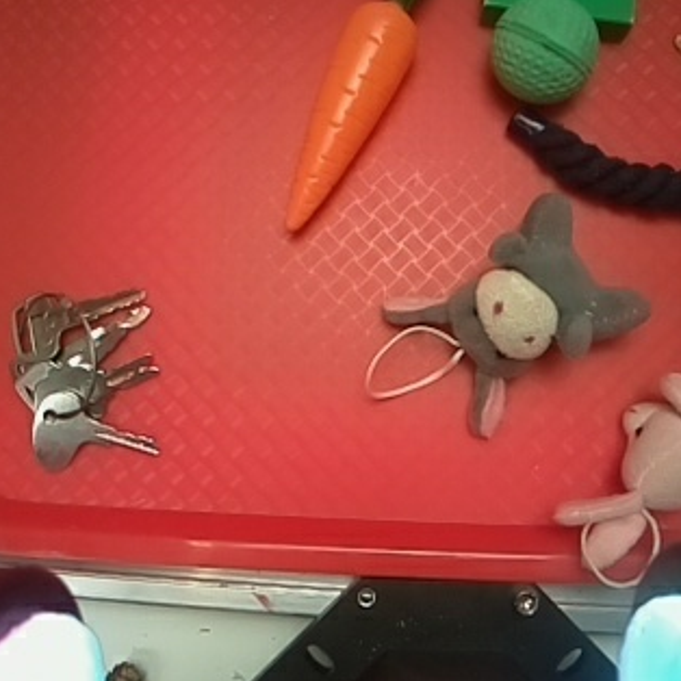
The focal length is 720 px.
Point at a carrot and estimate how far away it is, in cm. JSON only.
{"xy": [356, 92], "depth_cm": 29.4}
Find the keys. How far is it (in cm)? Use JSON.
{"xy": [74, 378], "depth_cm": 29.5}
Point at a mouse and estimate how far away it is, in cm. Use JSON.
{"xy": [512, 315], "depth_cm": 26.8}
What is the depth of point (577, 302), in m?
0.275
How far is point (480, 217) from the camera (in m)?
0.302
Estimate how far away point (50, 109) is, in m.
0.309
